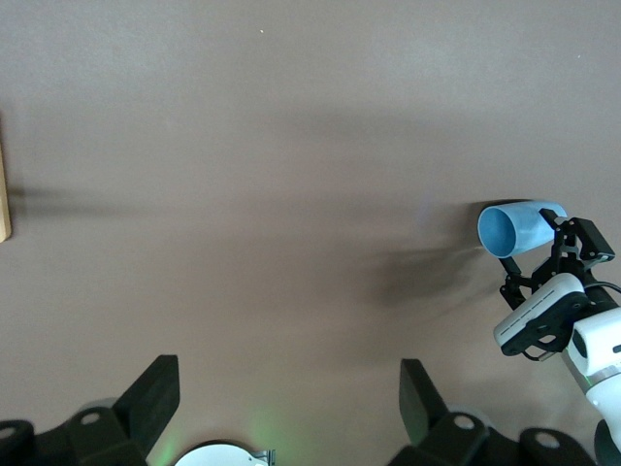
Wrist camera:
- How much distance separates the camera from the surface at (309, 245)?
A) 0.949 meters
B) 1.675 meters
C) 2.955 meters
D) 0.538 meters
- D
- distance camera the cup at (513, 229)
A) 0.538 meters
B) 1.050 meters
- A
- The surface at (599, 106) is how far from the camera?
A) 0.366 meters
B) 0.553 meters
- B
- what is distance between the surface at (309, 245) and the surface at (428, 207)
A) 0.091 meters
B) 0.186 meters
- B
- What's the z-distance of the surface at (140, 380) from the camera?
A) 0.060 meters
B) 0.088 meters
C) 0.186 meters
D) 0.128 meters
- D
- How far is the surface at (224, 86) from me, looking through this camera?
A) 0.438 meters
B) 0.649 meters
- A
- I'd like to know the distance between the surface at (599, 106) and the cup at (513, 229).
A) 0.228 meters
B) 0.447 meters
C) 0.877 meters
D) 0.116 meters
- A
